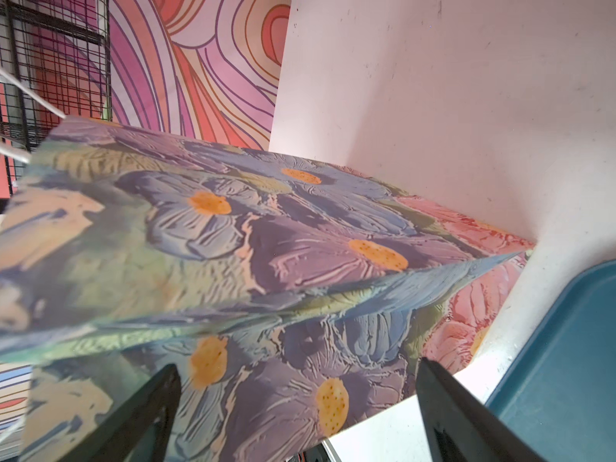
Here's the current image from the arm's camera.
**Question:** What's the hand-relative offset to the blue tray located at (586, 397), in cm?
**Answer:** It needs 17.6 cm right, 6.8 cm down and 3.9 cm forward.

